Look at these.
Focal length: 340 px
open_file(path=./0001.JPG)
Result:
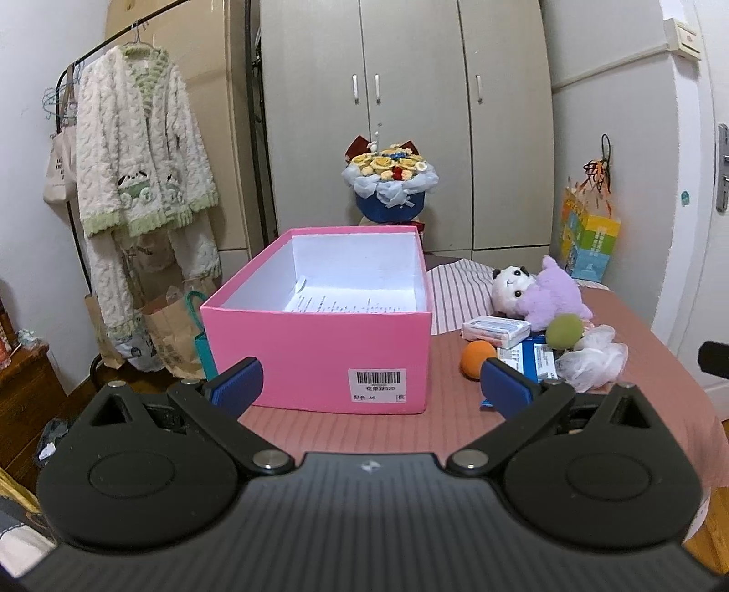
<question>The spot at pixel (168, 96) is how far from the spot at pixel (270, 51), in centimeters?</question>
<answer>38.9 cm</answer>
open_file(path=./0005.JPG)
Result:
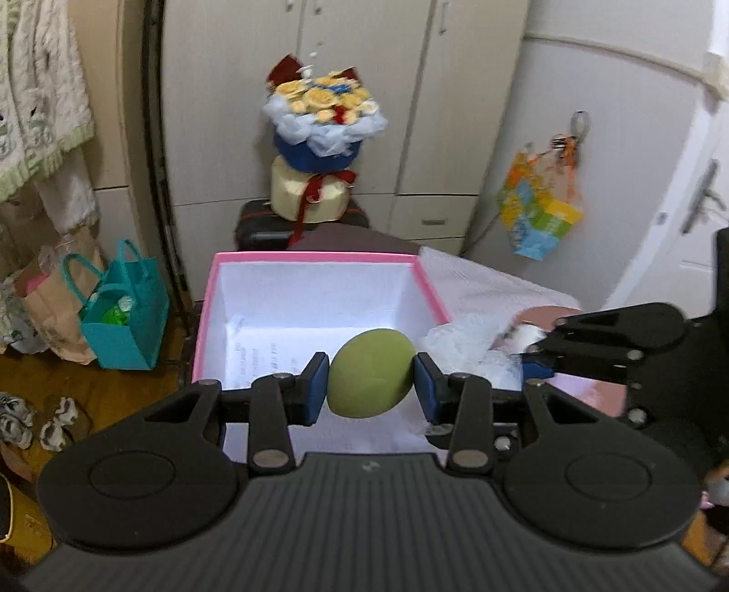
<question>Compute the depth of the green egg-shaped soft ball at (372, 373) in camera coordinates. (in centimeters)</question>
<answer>13.9 cm</answer>
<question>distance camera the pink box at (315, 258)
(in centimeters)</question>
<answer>32.6 cm</answer>
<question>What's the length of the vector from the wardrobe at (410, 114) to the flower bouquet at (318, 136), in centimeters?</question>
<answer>43.1 cm</answer>
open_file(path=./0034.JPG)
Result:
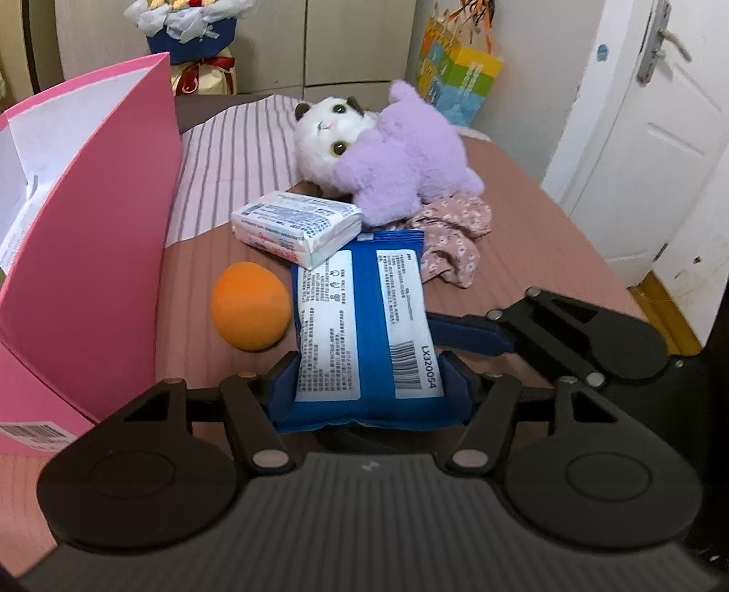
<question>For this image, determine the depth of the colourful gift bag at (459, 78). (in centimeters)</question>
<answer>60.3 cm</answer>
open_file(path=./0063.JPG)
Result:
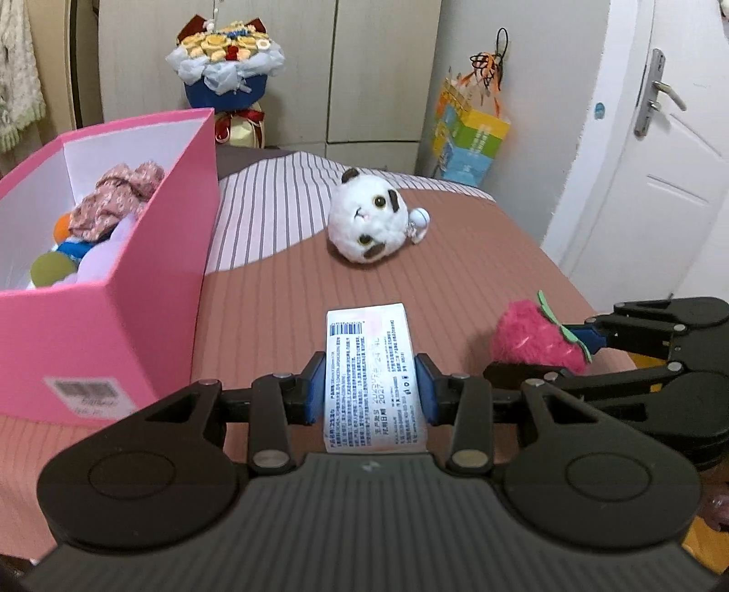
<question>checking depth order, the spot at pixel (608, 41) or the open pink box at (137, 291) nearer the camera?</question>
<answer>the open pink box at (137, 291)</answer>
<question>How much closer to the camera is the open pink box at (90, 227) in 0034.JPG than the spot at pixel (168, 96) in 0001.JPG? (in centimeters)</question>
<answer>80.6 cm</answer>
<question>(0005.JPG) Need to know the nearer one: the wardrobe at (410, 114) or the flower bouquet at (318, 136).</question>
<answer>the flower bouquet</answer>
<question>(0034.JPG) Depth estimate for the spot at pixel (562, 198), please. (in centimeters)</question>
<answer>65.7 cm</answer>
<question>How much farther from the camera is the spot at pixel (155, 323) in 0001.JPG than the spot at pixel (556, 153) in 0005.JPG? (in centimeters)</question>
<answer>23.6 cm</answer>
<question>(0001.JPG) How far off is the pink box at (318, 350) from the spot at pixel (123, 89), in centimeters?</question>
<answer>102.9 cm</answer>
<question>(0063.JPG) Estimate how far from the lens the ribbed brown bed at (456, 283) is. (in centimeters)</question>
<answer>29.2 cm</answer>
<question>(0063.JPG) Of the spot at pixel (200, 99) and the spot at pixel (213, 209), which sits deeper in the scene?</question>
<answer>the spot at pixel (200, 99)</answer>
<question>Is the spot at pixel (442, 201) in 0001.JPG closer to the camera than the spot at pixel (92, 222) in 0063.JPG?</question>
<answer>no</answer>
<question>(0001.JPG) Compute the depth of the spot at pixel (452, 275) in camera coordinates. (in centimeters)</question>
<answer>57.7 cm</answer>
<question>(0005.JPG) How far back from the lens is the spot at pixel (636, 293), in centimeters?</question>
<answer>69.2 cm</answer>
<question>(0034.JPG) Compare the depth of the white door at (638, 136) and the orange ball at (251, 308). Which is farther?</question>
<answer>the white door</answer>
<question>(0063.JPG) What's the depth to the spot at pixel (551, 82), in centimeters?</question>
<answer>54.6 cm</answer>
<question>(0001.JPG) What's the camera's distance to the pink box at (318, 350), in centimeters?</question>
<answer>27.2 cm</answer>
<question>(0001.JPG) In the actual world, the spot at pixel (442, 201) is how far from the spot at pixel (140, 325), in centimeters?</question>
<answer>119.5 cm</answer>
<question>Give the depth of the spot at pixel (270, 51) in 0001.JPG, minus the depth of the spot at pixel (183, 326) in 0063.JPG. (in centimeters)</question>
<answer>74.7 cm</answer>
